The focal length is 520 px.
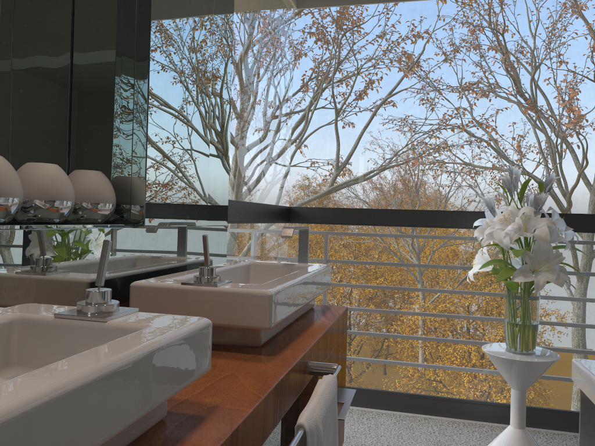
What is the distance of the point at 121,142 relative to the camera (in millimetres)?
1358

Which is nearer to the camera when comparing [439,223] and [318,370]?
[318,370]

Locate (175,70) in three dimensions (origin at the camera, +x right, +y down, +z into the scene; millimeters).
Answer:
(-350, -421, 1474)

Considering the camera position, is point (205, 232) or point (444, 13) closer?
point (205, 232)

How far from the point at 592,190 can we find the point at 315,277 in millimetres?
15317

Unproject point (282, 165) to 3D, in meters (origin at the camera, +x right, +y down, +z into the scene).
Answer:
(-0.44, -1.58, 15.43)

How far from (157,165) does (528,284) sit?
158 centimetres

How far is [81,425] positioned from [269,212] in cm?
204

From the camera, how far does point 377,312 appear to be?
664 cm

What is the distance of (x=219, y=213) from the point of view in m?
1.86

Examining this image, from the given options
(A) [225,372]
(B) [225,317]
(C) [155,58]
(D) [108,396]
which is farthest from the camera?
(C) [155,58]

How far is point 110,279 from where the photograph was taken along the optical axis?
1.23 meters

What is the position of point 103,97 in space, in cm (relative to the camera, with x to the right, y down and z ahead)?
(-52, -32, 137)

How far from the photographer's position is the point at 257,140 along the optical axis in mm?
13783

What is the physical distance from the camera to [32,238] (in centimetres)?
98

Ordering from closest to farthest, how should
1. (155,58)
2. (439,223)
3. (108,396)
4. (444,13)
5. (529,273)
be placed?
1. (108,396)
2. (155,58)
3. (529,273)
4. (439,223)
5. (444,13)

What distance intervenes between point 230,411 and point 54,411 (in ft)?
1.28

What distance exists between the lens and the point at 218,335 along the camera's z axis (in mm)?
1232

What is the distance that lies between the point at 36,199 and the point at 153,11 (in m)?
0.60

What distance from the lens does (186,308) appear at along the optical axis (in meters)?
1.17

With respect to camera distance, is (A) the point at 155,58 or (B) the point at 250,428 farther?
(A) the point at 155,58

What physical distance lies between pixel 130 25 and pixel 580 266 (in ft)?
49.1

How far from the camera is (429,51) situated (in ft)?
16.0
